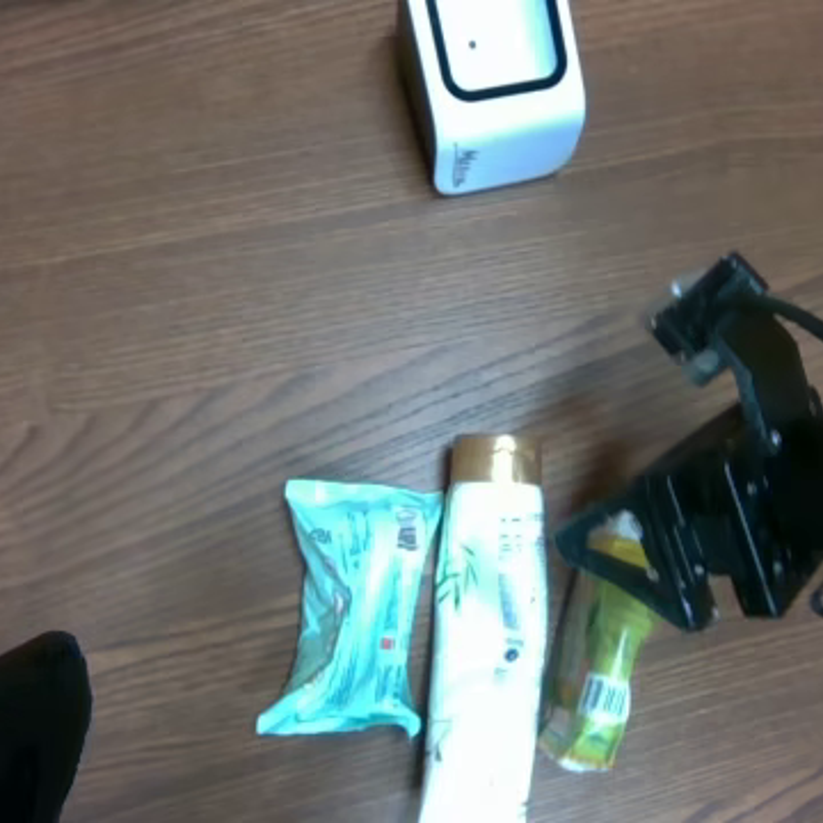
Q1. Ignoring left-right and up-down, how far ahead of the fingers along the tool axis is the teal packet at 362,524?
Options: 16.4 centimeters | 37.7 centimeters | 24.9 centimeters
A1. 24.9 centimeters

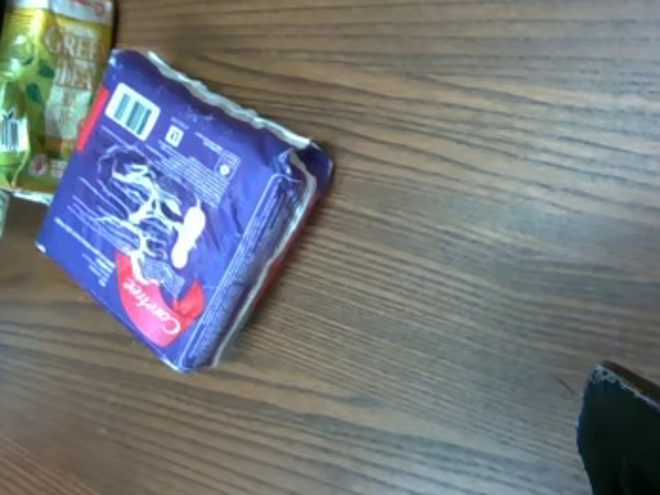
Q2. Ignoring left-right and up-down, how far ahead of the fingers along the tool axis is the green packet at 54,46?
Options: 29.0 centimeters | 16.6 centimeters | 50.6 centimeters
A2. 29.0 centimeters

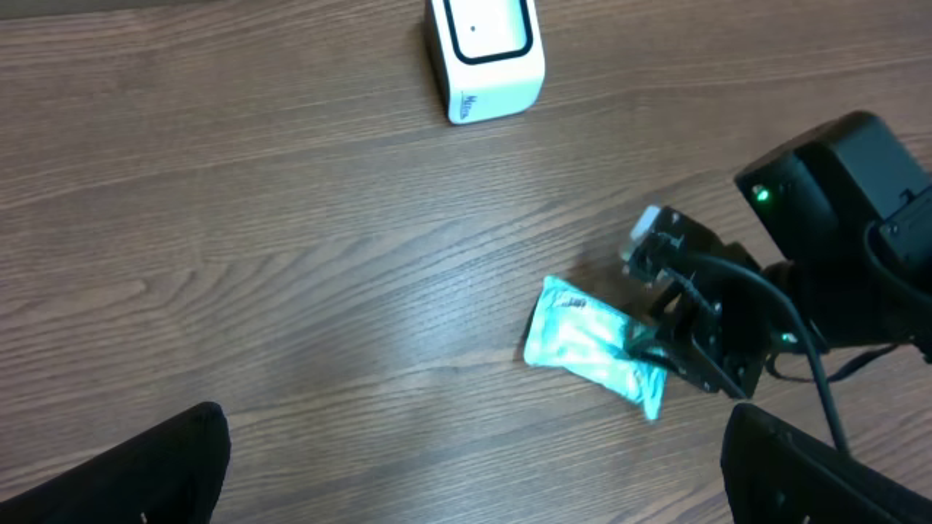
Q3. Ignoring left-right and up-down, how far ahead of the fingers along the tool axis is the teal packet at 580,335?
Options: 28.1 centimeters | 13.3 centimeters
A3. 28.1 centimeters

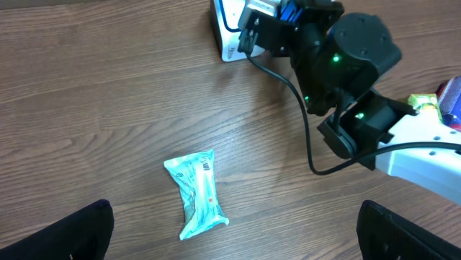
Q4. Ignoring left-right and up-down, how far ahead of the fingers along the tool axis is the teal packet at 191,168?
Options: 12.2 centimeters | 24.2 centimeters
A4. 24.2 centimeters

